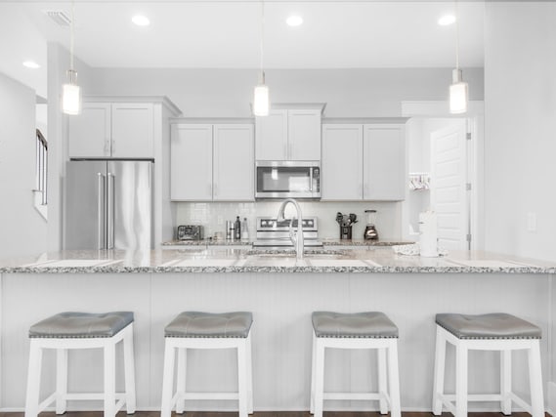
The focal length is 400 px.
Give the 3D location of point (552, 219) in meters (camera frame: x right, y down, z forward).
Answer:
(1.57, 0.06, 2.27)

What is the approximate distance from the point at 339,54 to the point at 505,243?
8.35 feet

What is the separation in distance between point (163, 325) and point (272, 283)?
68 centimetres

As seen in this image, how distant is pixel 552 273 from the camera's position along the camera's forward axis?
2172 millimetres

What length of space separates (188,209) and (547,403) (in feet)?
12.3

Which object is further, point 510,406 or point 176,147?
point 176,147

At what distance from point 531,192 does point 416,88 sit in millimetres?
2539

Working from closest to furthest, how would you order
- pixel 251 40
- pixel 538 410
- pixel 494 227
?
pixel 538 410 < pixel 494 227 < pixel 251 40

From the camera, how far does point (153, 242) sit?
4.09 m

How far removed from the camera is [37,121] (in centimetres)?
674

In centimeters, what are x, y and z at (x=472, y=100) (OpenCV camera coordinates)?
(226, -126, 462)

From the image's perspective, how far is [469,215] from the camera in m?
4.74

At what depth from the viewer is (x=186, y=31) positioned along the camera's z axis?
367 centimetres

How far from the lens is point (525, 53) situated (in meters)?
2.48

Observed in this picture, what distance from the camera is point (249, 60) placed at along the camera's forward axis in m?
4.39

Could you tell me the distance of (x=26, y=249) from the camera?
532cm

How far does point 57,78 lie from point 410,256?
12.0 ft

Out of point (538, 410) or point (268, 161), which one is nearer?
point (538, 410)

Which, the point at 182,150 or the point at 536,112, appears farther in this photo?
the point at 182,150

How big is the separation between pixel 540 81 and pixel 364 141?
212cm

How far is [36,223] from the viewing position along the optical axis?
216 inches

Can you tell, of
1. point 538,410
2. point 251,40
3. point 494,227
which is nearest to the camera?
point 538,410

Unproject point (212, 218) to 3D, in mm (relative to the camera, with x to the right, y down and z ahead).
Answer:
(-777, 116, 4739)
